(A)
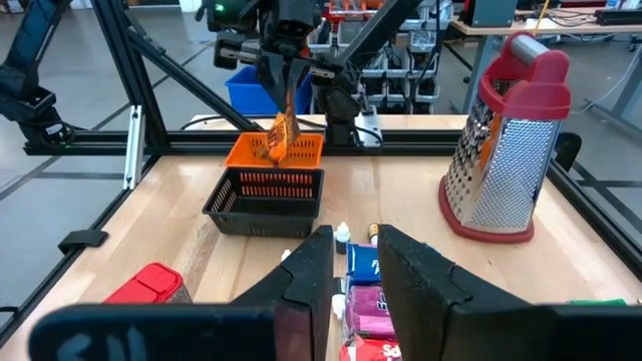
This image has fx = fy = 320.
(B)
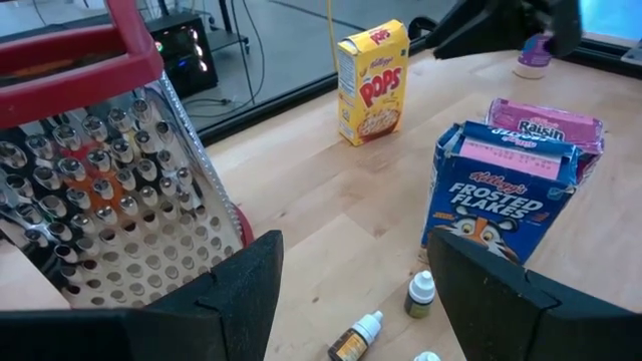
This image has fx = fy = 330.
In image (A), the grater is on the right.
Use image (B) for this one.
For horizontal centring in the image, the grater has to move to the right.
